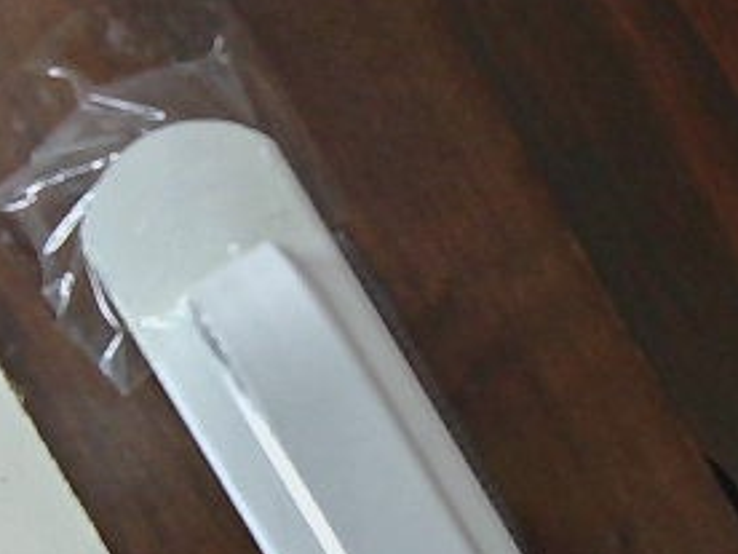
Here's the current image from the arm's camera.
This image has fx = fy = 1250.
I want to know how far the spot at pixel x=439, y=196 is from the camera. 17.8 cm
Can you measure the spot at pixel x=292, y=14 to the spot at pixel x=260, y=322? 5.5 cm
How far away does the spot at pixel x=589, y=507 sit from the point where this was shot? 17.7 cm
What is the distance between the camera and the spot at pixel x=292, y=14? 17.6 cm
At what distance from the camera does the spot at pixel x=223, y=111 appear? 17.3 cm
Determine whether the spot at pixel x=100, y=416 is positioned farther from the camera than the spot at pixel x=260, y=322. yes
